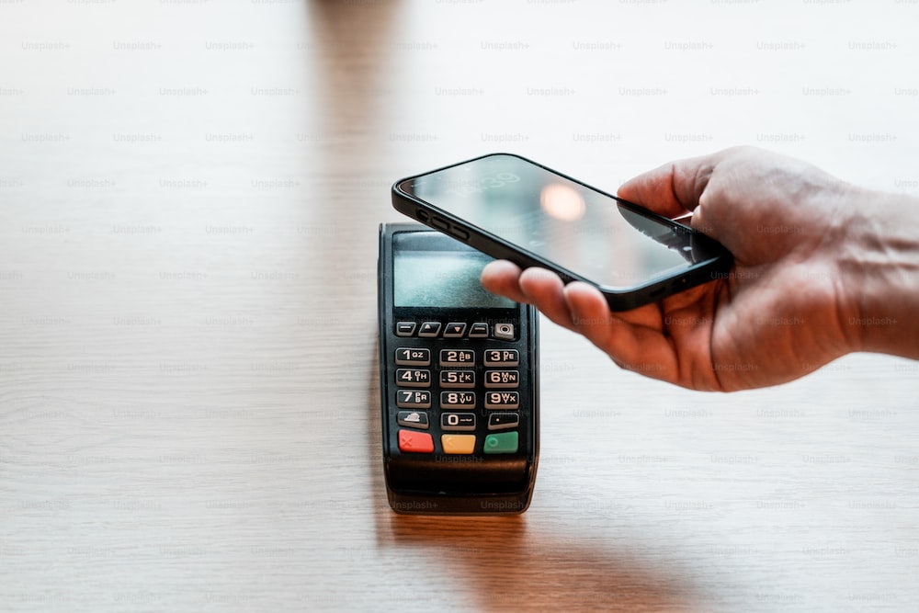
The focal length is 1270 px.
Guess the length of the smartphone located at [561, 228].
I make the smartphone located at [561, 228] about 6.6 inches.

I'm curious how wide the keypad located at [459, 388] is.
Probably around 2.5 inches.

Kindly provide the distance between the keypad located at [459, 388] and the smartphone located at [561, 228].
Estimated: 3.9 inches.

Actual length of the function button row located at [458, 442], please.
2.2 inches or so.

